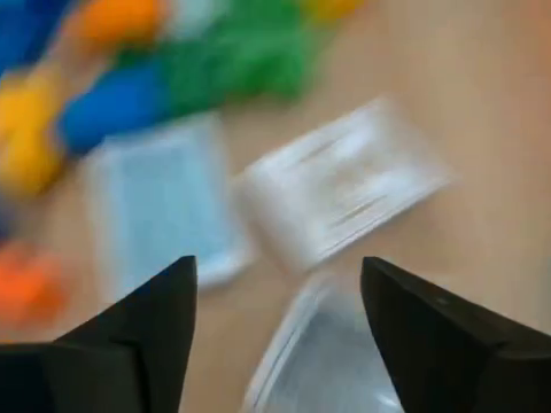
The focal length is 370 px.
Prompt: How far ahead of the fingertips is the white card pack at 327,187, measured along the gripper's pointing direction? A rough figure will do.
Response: 11 cm.

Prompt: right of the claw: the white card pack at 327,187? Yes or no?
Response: Yes.

